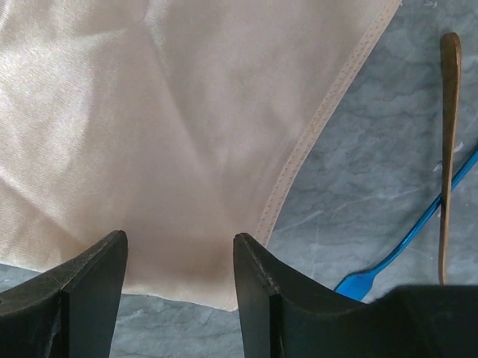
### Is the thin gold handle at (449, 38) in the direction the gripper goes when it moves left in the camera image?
no

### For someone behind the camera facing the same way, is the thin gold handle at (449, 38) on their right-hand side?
yes

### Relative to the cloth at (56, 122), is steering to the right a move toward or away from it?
away from

